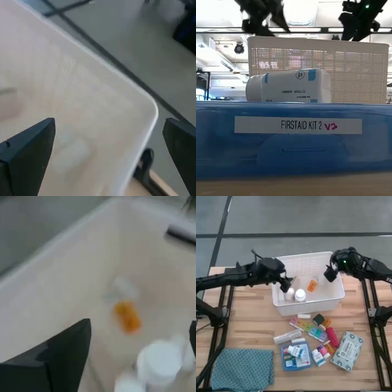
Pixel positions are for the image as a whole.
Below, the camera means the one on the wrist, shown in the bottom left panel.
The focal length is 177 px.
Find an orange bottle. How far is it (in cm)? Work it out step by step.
Location: (127, 315)
Endpoints: (120, 301), (134, 332)
Apparent size = √((134 − 120)² + (332 − 301)²) = 34 px
Physical size ≈ 8.1 cm
Depth = focal length × physical size / apparent size = 177 × 8.1 / 34 = 42.2 cm
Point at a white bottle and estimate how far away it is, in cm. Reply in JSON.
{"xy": [159, 358], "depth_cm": 23.7}
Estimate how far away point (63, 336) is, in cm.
8.0
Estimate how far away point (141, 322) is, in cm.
40.6
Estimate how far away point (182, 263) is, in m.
0.38
